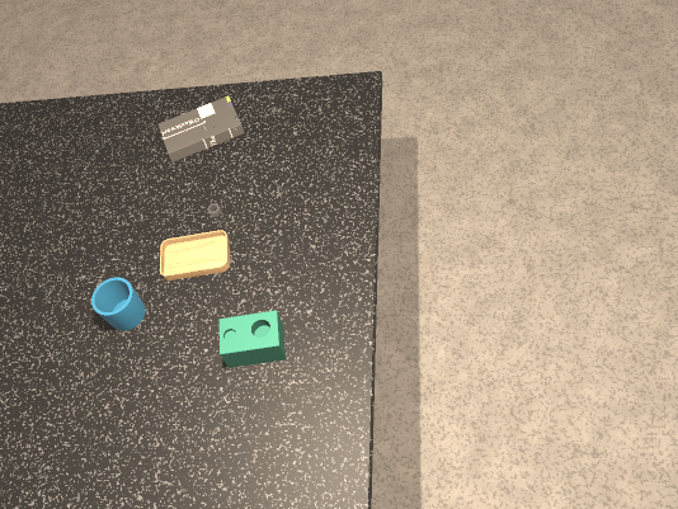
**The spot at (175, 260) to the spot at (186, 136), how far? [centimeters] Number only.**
24.6

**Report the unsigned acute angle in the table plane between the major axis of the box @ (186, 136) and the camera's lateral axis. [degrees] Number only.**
22

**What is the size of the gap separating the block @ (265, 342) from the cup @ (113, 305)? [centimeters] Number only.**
13.8

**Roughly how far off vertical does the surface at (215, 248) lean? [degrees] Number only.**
90

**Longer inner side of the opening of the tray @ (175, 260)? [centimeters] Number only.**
10.5

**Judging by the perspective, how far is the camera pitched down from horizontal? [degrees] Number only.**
57

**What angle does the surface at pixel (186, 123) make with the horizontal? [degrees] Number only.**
0

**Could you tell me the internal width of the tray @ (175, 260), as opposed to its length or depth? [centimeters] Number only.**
6.6

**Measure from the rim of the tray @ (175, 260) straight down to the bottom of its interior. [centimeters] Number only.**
1.2

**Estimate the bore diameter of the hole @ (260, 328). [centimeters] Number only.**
2.7

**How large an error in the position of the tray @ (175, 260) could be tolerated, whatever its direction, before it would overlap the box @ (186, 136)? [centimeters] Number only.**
17.6

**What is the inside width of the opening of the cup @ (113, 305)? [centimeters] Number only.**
5.4

